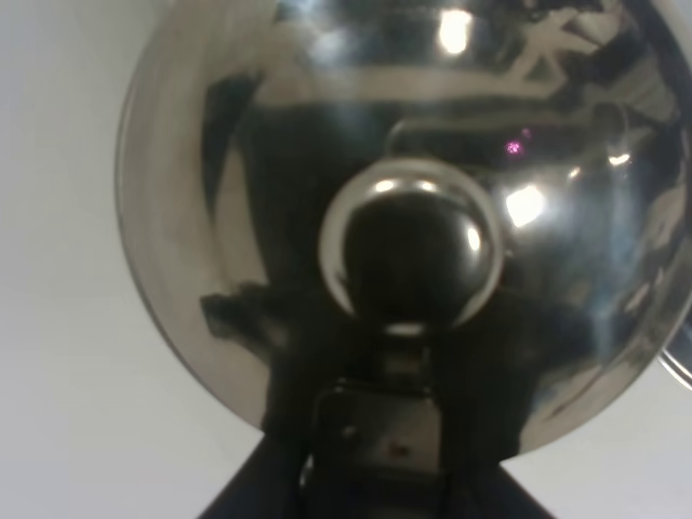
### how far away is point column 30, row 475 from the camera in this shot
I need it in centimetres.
about 30.0 cm

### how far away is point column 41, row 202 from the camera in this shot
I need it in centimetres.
about 29.5 cm

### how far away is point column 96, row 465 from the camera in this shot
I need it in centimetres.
about 32.1 cm

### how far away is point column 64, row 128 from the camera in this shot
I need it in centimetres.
about 29.9 cm

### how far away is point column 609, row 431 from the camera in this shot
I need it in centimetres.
about 28.1 cm

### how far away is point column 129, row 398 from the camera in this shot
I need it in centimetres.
about 32.8 cm

